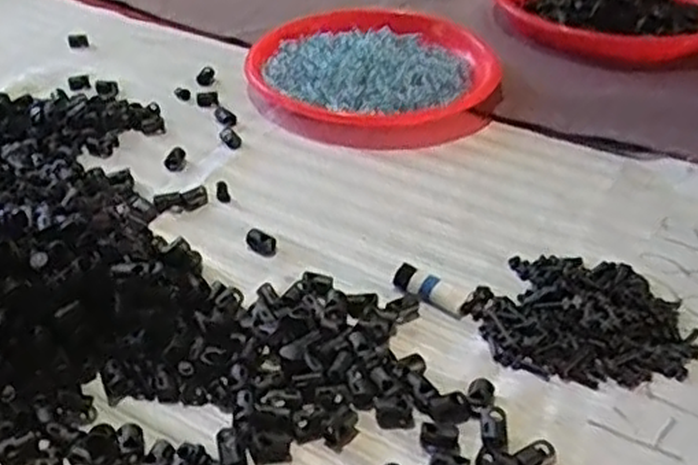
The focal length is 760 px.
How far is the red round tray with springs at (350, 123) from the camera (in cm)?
68.9
